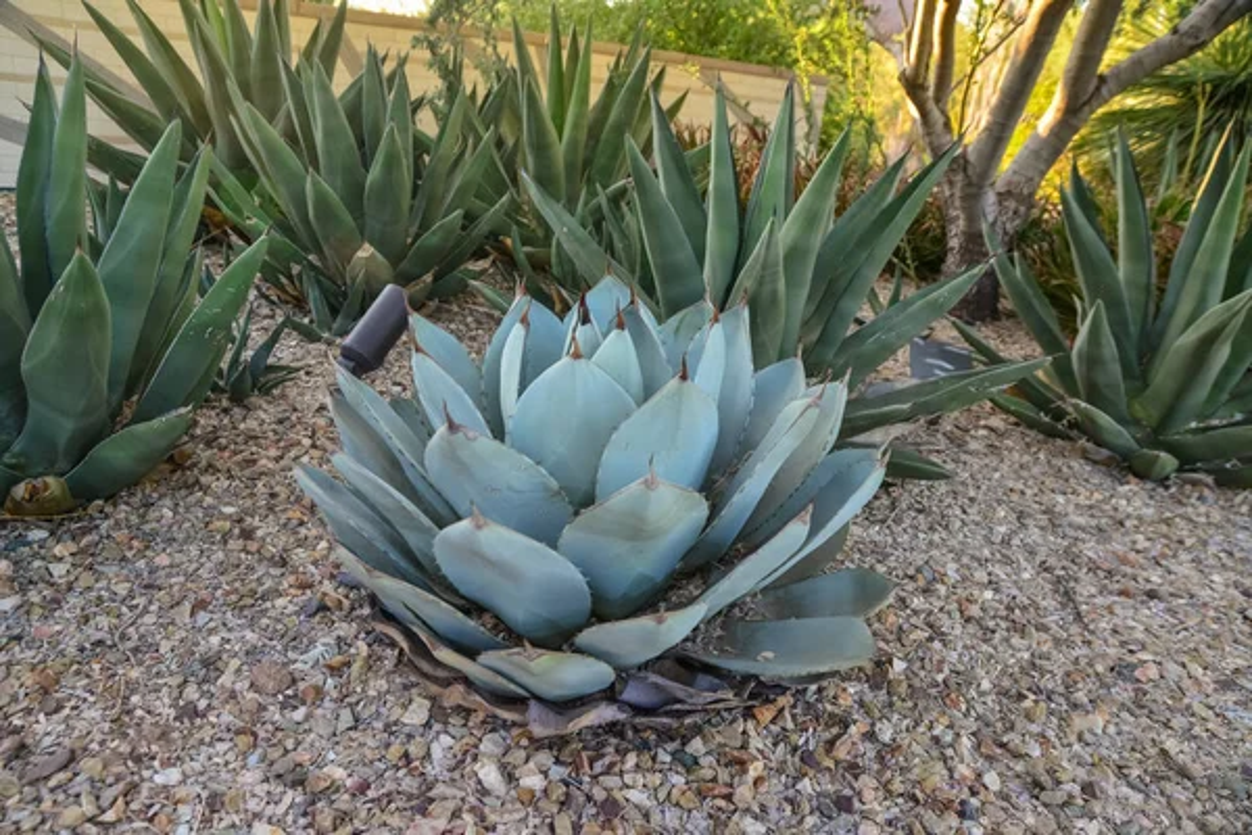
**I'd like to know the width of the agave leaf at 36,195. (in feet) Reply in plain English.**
Width-wise, the agave leaf at 36,195 comes in at 0.3 feet.

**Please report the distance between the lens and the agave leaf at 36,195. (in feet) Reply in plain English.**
The estimated depth of the agave leaf at 36,195 from the camera is 5.2 feet.

